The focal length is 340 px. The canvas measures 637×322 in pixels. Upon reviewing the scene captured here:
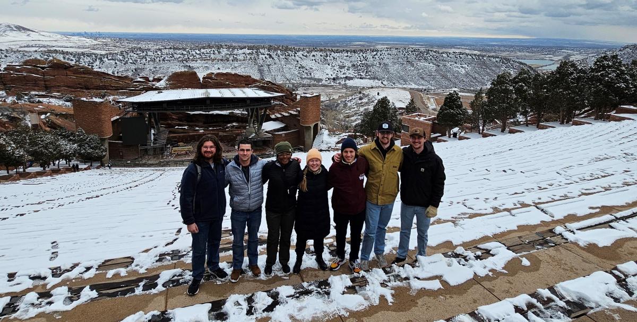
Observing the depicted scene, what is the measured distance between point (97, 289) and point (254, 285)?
5.69 ft

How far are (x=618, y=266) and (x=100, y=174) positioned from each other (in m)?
20.8

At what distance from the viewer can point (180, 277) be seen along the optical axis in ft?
13.2

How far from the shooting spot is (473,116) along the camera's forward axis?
27531 mm

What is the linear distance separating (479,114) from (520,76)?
13.3 feet

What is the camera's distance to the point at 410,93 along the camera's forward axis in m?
72.8

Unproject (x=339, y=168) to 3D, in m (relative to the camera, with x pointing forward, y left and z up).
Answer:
(3.89, -0.25, -0.09)

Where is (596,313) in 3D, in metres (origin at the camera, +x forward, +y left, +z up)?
(3.08, -2.54, -1.39)

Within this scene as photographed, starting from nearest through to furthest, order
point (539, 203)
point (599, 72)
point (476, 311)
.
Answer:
point (476, 311) < point (539, 203) < point (599, 72)

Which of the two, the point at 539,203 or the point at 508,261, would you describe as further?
the point at 539,203

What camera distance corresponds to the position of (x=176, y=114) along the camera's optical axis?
38.9m

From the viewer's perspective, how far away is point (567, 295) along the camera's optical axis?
332 centimetres

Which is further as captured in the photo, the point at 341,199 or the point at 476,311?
the point at 341,199

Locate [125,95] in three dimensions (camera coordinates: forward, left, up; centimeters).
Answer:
(3966, 2277, 768)

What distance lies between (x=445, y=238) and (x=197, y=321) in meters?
3.50

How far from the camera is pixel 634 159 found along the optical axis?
8.73 m

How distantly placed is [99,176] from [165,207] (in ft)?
36.4

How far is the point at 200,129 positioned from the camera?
3600 centimetres

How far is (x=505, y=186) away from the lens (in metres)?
7.86

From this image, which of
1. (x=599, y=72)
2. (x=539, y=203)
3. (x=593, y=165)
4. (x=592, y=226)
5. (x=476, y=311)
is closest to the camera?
(x=476, y=311)

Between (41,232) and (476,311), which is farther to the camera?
(41,232)

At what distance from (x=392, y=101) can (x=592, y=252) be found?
5958cm

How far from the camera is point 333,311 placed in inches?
132
